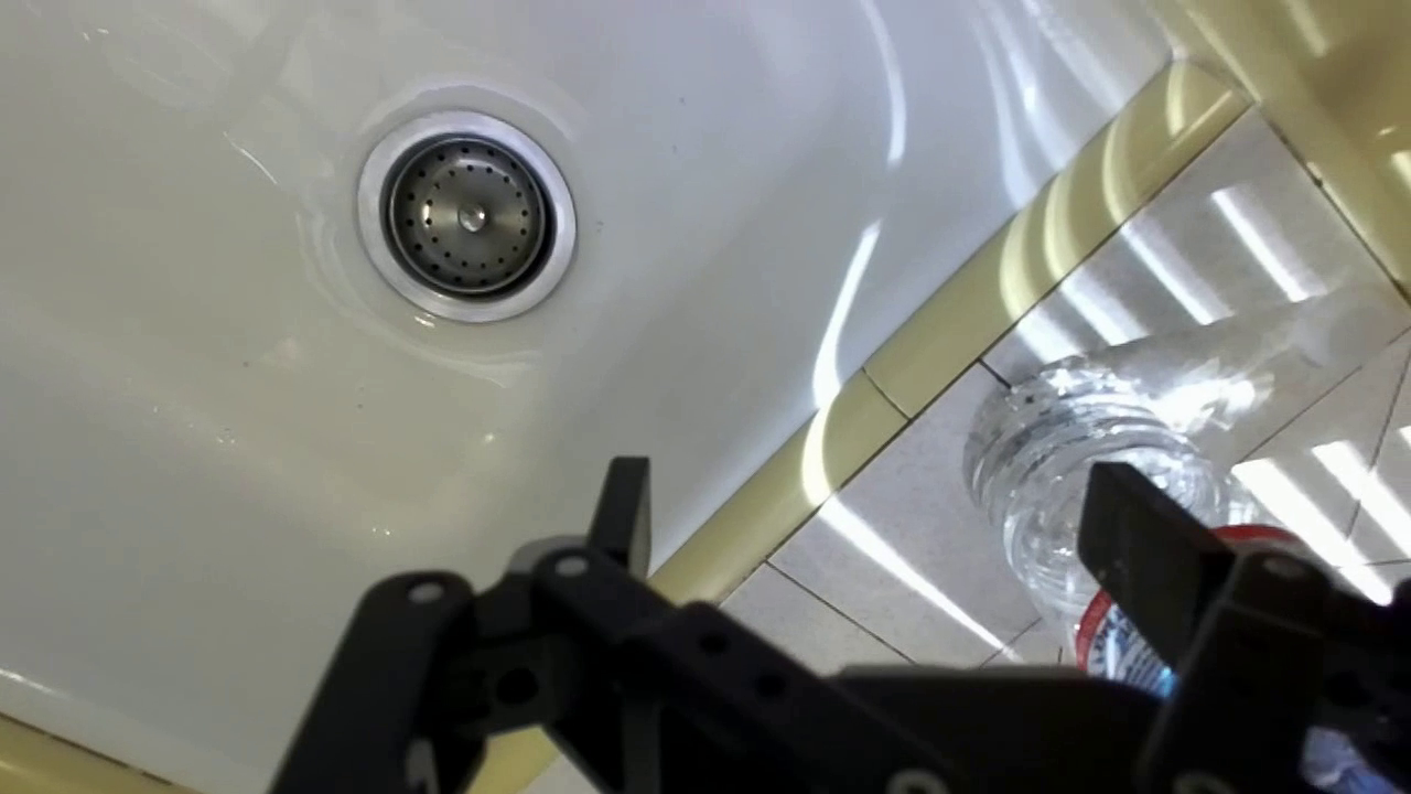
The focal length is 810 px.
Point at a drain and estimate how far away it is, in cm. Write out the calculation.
Location: (467, 224)
Opposite edges: (417, 119), (515, 314)
Span in the image = sqrt((515 - 417)^2 + (314 - 119)^2) = 218 px
Physical span ≈ 11.0 cm
Depth = focal length * physical span / span in the image = 810 * 11.0 / 218 = 40.9 cm
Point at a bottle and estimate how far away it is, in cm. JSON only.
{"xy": [1070, 420], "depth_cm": 25.2}
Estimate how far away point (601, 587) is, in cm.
11.1
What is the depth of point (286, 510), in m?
0.46
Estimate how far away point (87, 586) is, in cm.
40.6
